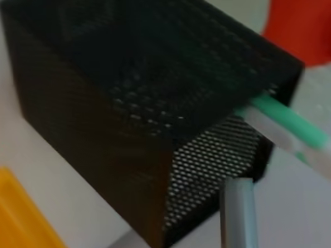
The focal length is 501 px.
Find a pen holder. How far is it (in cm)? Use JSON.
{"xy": [128, 102], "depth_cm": 18.2}
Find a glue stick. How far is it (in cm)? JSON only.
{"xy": [303, 141], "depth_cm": 20.2}
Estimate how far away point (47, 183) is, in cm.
32.6
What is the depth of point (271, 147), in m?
0.23
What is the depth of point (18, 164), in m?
0.29
